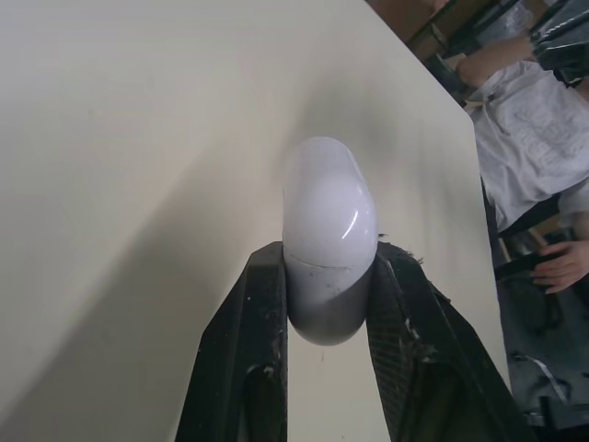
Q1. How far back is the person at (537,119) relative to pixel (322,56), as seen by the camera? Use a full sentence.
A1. Taking pixel (322,56) as the reference, the person at (537,119) is farther away by 64.4 cm.

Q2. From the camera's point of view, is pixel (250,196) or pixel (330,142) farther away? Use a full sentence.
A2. Between pixel (330,142) and pixel (250,196), the object deeper in the scene is pixel (250,196).

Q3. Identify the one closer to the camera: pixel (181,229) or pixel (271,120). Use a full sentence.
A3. Between pixel (181,229) and pixel (271,120), the one that comes first in depth is pixel (181,229).

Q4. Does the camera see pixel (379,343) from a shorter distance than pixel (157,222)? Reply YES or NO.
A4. YES.

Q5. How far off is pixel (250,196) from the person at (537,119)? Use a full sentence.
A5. The person at (537,119) and pixel (250,196) are 108.1 cm apart.

